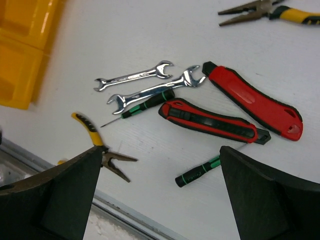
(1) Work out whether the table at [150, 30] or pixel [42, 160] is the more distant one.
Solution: Given the table at [150, 30] and pixel [42, 160], the farther one from the lens is pixel [42, 160].
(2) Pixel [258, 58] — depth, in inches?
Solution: In this image, the depth of pixel [258, 58] is roughly 10.8 inches.
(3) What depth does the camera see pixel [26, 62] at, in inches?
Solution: The distance from the camera to pixel [26, 62] is 13.9 inches.
